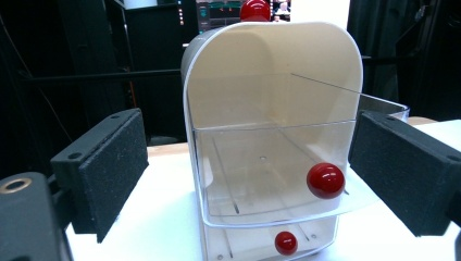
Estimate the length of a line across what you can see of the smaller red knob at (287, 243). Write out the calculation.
True size ~ 1.7 cm
Opposite edges: (275, 243), (297, 243)
Size in the image = 297 - 275 = 22 px
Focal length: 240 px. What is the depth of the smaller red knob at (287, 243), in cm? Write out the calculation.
Distance = focal length * true size / size in the image = 240 * 1.7 / 22 = 18.5 cm
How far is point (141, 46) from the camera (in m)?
1.945
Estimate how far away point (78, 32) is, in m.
1.282
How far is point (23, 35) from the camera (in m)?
1.037
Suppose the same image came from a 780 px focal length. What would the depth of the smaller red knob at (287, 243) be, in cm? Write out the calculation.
Distance = focal length * true size / size in the image = 780 * 1.7 / 22 = 60.3 cm
